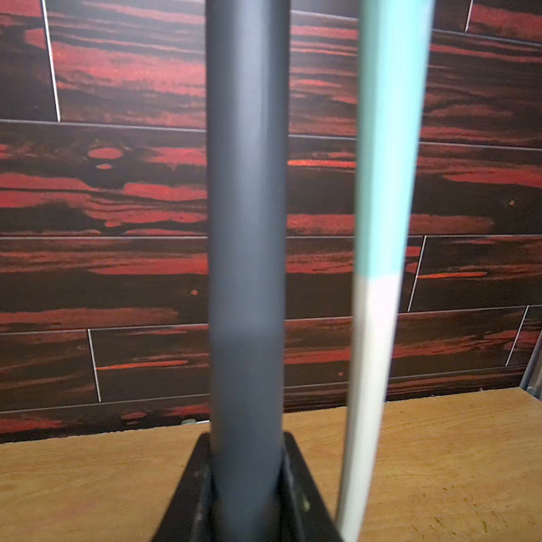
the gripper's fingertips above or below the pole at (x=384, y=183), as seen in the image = below
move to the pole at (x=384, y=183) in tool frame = right 2.1 cm / up 7.9 cm / back 1.8 cm
